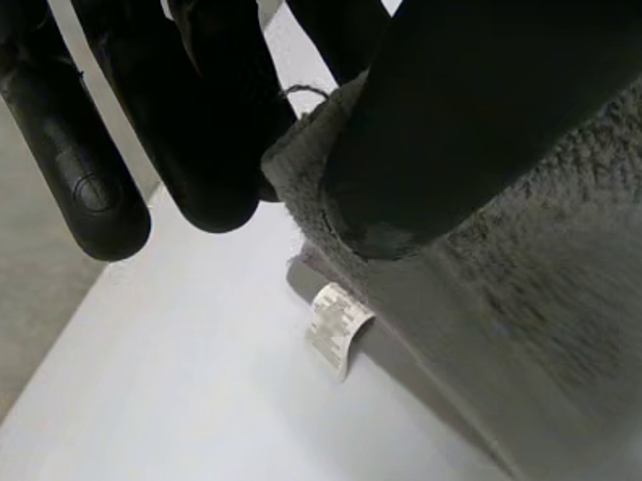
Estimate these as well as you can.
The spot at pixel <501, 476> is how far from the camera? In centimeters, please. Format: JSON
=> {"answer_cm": 24.4}
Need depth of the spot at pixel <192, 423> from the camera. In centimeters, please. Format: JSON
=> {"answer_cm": 40.8}
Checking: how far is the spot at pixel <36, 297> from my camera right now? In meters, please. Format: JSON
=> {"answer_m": 0.671}
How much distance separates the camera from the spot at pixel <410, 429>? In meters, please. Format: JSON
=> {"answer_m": 0.285}
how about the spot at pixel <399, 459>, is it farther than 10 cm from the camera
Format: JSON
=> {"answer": true}
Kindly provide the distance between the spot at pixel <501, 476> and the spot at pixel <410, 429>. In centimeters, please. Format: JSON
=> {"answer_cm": 5.0}
